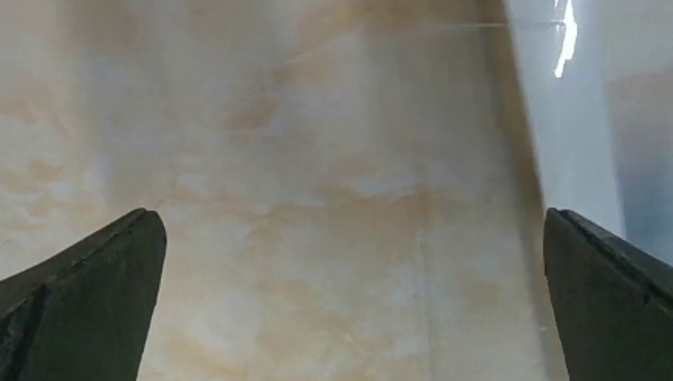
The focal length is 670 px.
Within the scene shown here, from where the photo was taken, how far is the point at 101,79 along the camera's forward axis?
172 millimetres

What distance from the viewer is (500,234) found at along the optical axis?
168 millimetres

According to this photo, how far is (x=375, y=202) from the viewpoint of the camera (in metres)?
0.172

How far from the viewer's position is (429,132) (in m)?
0.160

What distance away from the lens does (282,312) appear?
0.193 meters

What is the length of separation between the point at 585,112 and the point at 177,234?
11.2 cm

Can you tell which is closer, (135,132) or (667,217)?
(667,217)

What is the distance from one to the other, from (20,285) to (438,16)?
9.9cm

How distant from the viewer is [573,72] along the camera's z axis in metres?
0.145

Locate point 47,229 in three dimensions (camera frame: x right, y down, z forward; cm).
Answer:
(-8.4, 1.1, 19.8)

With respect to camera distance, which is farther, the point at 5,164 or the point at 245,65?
the point at 5,164

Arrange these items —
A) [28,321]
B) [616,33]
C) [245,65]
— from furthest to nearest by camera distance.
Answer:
[245,65], [616,33], [28,321]

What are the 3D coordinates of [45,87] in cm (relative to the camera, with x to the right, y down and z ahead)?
(-7.7, -2.7, 17.7)

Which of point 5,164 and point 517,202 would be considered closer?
point 517,202

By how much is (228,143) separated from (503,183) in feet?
0.230

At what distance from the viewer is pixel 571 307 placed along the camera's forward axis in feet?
0.430

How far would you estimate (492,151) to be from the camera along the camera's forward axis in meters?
0.159

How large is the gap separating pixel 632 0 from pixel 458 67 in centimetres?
3.9

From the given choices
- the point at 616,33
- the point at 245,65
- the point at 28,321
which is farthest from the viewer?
the point at 245,65

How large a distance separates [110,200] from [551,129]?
119 mm

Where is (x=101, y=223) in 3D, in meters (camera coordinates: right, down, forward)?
(-0.067, 0.009, 0.193)

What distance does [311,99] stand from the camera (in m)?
0.163

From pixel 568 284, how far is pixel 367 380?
0.273 feet
